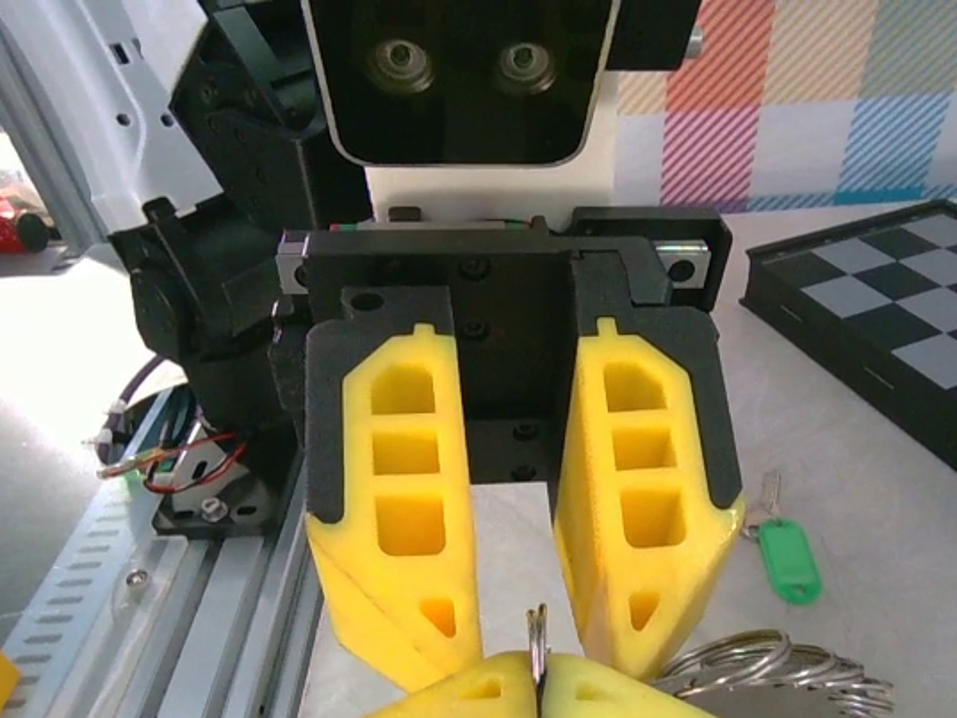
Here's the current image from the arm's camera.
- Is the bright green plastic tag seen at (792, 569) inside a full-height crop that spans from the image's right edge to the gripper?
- Yes.
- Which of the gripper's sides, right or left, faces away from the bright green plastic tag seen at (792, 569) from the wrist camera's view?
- Left.
